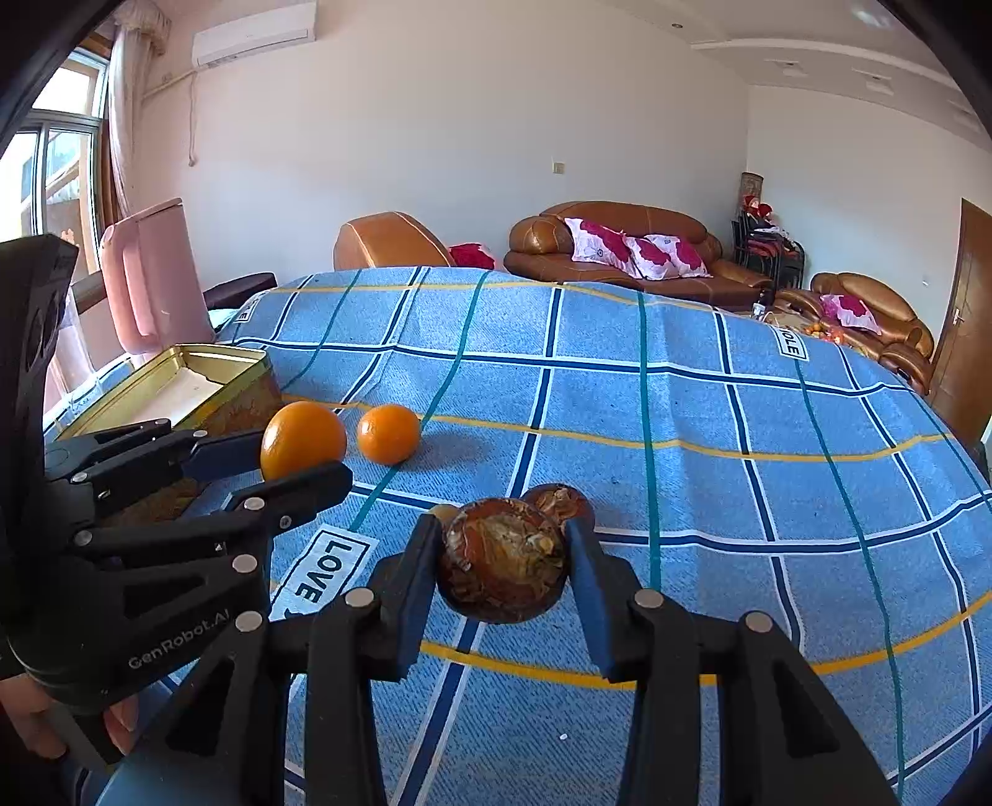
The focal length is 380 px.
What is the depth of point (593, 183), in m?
2.476
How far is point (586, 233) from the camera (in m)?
2.146
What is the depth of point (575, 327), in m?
0.311
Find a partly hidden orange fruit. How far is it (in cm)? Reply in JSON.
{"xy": [304, 434], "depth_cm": 13.6}
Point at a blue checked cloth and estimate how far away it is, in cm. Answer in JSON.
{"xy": [535, 382], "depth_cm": 29.9}
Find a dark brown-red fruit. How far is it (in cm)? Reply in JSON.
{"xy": [504, 558], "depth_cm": 9.9}
